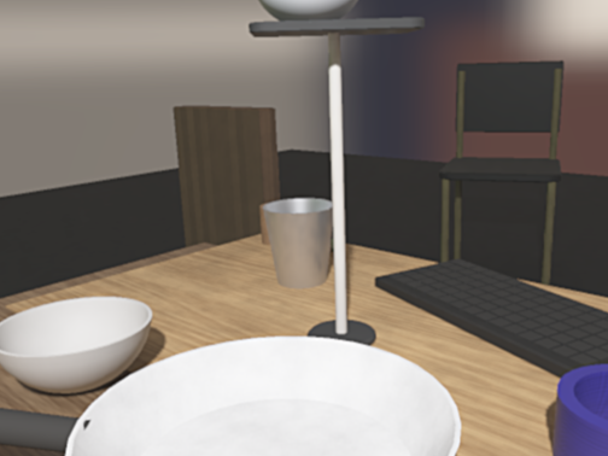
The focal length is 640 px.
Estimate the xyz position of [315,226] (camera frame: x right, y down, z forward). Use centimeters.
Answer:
(1.3, -0.2, 74.2)

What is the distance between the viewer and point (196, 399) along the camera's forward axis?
48.9cm

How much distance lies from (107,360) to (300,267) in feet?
0.960

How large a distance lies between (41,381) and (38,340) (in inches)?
3.58

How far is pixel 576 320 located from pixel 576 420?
0.773 feet

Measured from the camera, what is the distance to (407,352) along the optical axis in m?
0.584

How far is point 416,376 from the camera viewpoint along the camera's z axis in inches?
17.83

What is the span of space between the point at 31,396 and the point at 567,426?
1.375 feet

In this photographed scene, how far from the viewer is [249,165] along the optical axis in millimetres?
2367

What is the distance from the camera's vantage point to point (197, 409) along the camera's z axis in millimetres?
487

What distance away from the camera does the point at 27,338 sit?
58.2 cm

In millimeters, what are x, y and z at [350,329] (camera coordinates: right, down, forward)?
(45, 99, 621)

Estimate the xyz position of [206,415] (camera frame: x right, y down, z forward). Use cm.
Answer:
(-7.3, 14.2, 48.6)

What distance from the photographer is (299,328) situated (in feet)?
2.131

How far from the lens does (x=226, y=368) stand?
507mm

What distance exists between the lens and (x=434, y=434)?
0.406 meters
